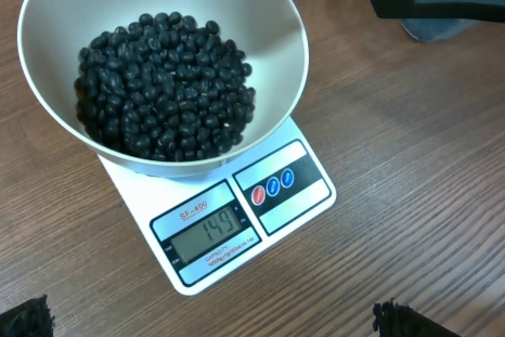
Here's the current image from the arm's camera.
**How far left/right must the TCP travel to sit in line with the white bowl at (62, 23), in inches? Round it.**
left 4 inches

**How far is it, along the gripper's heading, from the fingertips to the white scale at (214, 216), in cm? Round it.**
16 centimetres

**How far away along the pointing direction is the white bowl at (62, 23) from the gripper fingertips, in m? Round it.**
0.18 metres

